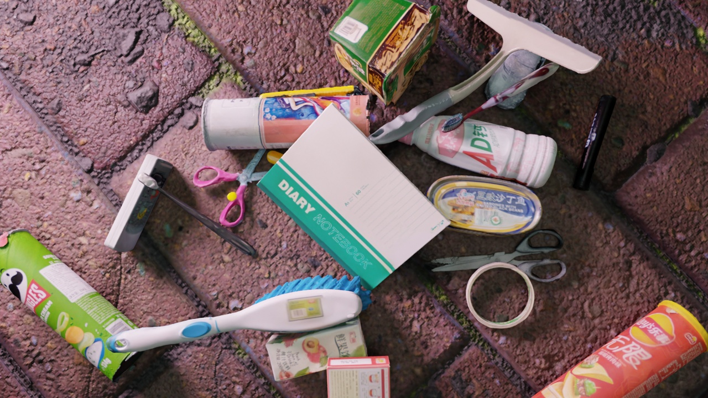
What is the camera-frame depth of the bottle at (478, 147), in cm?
66.3
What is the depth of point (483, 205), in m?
0.64
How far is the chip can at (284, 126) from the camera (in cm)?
67.1
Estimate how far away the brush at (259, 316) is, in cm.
63.7
